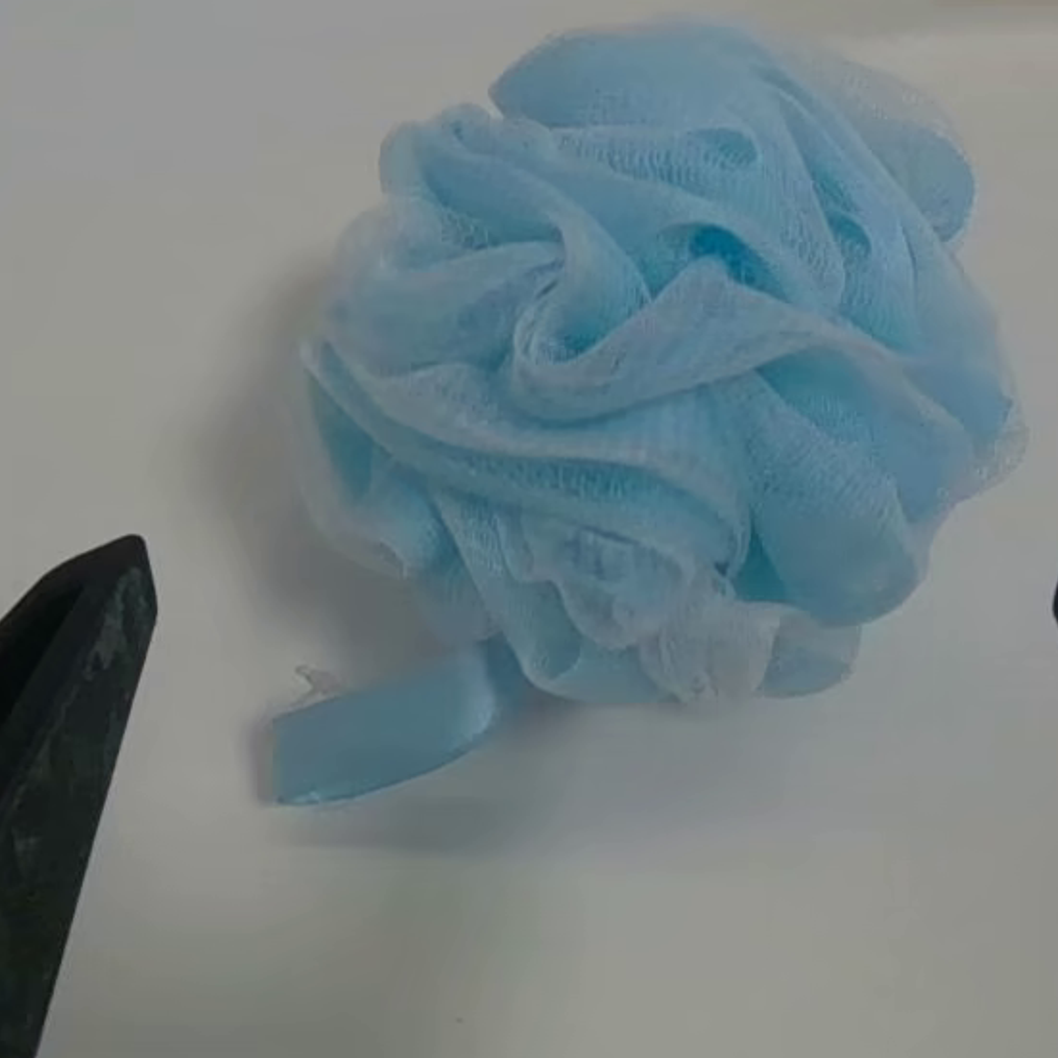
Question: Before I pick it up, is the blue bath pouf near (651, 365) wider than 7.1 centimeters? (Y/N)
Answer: Y

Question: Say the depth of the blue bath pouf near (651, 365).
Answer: 18.3 centimeters

